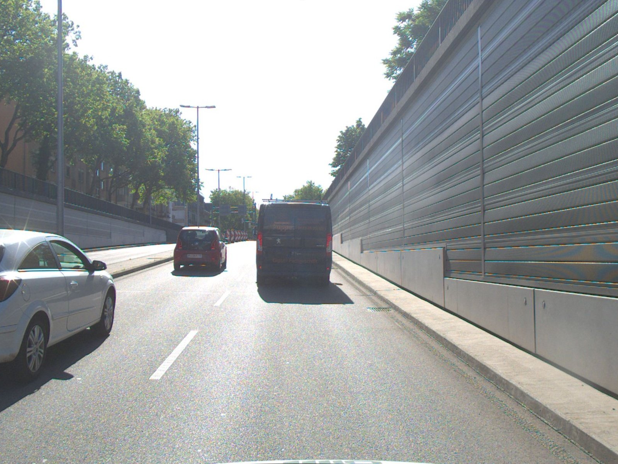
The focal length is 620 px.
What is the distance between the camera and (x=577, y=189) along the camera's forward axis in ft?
20.3

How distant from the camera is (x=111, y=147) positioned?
57890 mm

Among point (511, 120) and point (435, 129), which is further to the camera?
point (435, 129)

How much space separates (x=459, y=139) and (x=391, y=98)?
8.09 metres

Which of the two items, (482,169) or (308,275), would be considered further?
(308,275)

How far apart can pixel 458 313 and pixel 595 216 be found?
4778mm

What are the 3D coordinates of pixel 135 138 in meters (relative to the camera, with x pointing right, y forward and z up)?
(-19.84, 70.88, 10.14)

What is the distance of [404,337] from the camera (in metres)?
9.17

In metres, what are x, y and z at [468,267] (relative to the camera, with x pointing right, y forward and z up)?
(2.49, 9.81, -0.53)

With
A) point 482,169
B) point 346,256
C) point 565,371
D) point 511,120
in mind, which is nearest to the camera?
point 565,371

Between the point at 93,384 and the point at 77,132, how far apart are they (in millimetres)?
50676

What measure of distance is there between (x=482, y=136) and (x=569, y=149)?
2808 millimetres

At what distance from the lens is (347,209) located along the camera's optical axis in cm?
2817

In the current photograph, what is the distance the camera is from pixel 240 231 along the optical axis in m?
71.0

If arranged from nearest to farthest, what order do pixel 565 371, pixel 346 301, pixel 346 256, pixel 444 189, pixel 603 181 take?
1. pixel 603 181
2. pixel 565 371
3. pixel 444 189
4. pixel 346 301
5. pixel 346 256

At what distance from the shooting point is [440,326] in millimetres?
9407

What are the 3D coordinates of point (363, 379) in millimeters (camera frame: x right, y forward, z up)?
(568, 6530, -1463)

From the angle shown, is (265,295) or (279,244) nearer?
(265,295)

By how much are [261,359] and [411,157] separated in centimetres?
779

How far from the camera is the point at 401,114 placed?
14.8m

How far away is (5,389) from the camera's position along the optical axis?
5.43m

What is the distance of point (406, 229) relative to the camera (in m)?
14.7

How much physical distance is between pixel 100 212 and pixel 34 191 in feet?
37.8
